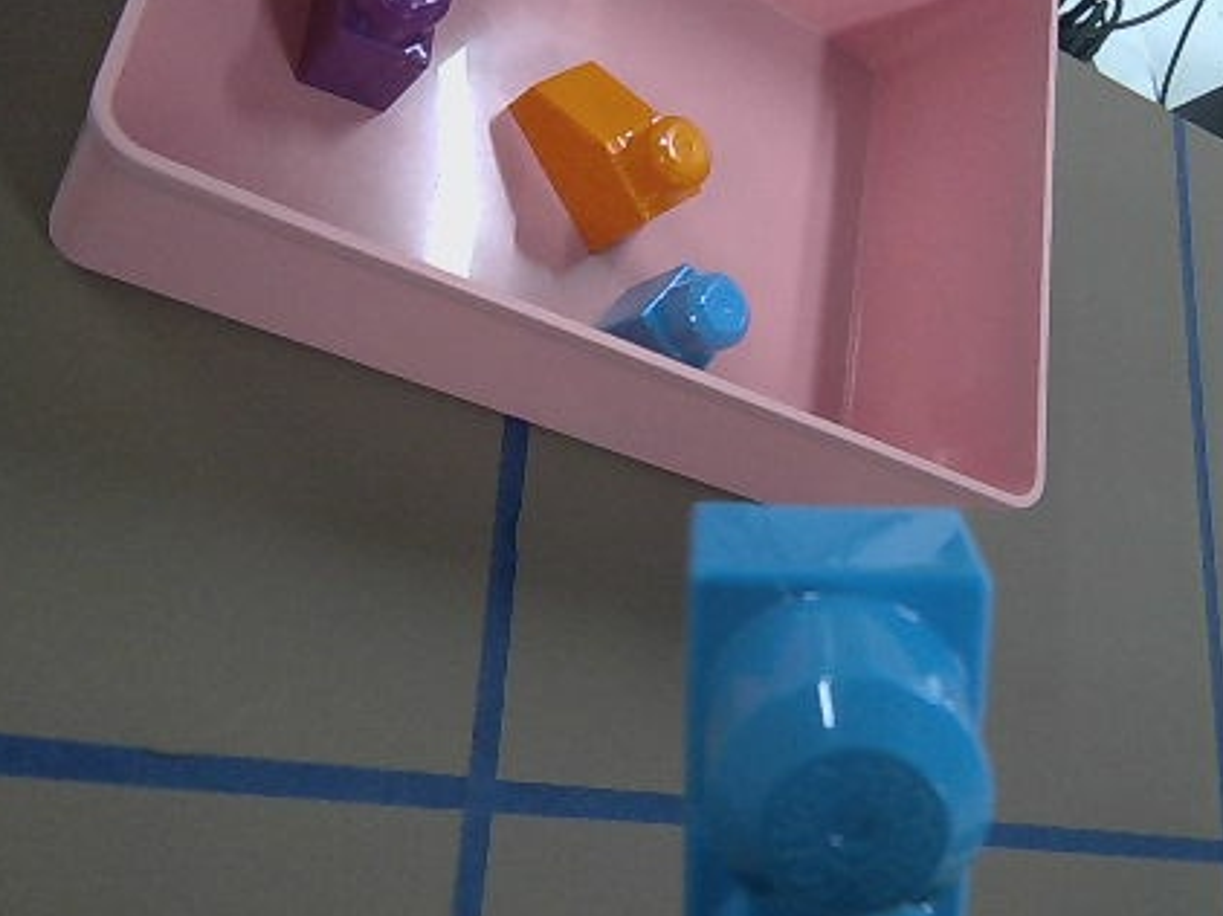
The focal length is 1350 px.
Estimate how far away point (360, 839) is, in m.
0.398
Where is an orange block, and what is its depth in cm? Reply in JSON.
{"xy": [621, 160], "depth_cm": 47.2}
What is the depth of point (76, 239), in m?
0.374
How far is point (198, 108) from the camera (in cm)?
42.4
